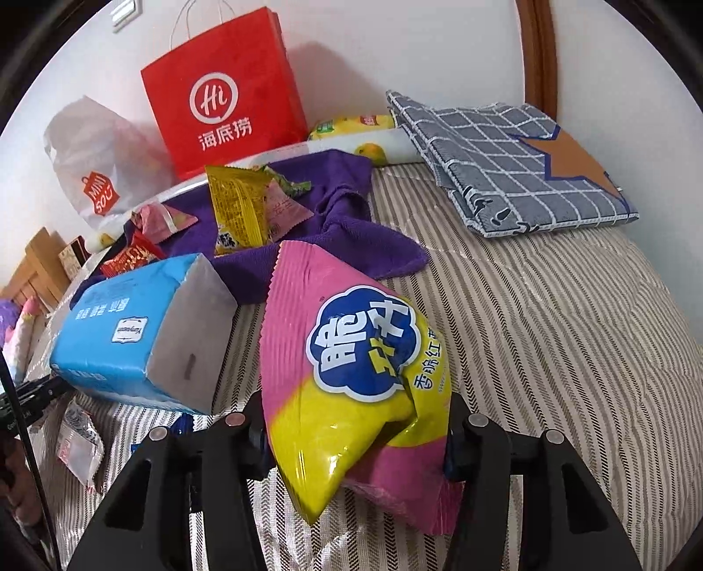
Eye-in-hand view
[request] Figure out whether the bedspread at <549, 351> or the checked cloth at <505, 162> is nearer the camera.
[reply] The bedspread.
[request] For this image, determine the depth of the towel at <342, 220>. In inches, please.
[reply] Approximately 6.7in.
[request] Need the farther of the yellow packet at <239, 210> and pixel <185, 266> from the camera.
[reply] The yellow packet at <239, 210>.
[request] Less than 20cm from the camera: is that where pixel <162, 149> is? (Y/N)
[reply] N.
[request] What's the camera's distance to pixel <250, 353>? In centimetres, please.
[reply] Approximately 15.5cm.
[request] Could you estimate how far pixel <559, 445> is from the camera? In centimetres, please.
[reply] Approximately 5.7cm.
